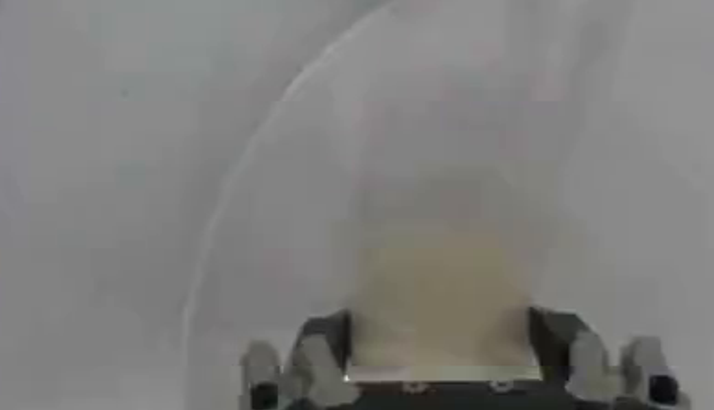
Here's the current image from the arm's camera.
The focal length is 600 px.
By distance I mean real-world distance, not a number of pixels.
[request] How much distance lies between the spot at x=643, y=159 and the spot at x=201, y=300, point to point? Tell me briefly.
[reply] Around 17.9 centimeters.
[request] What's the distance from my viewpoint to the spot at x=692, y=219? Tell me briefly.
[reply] Around 23.5 centimeters.
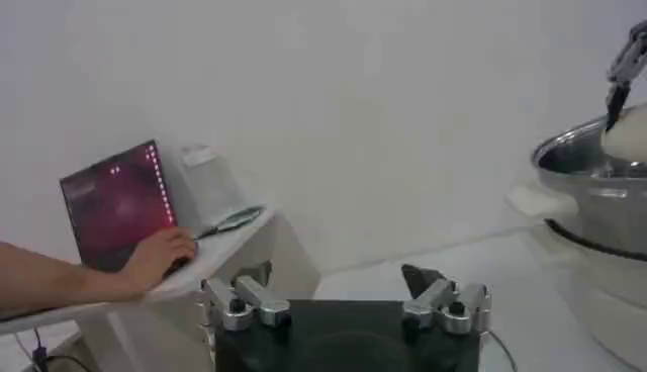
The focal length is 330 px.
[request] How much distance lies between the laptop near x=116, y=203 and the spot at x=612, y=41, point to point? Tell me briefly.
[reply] Around 111.4 centimeters.
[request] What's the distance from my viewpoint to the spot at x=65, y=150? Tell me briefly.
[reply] Around 93.0 centimeters.
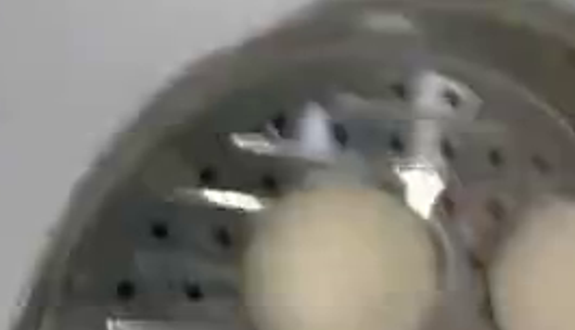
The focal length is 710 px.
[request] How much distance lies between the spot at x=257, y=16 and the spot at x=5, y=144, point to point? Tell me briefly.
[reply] Around 15.6 centimeters.
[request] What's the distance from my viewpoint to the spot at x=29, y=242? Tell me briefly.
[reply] Around 39.8 centimeters.
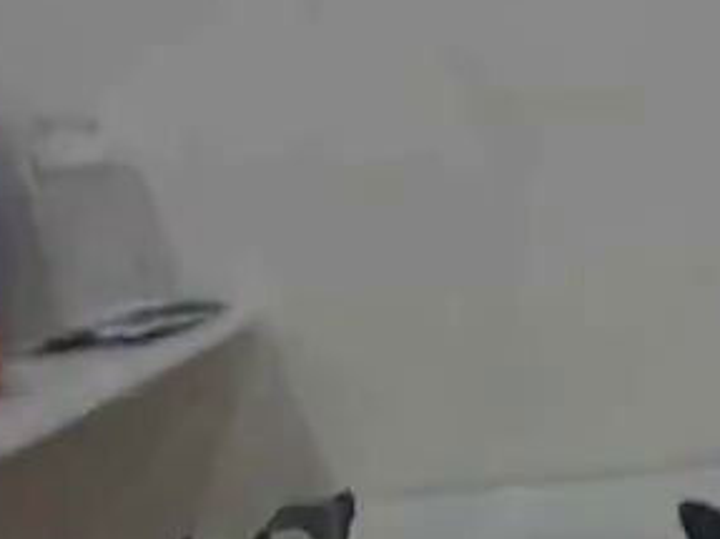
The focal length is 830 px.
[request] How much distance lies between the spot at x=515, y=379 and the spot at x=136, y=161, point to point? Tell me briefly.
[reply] Around 41.7 centimeters.
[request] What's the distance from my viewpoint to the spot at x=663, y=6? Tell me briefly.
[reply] Around 65.5 centimeters.
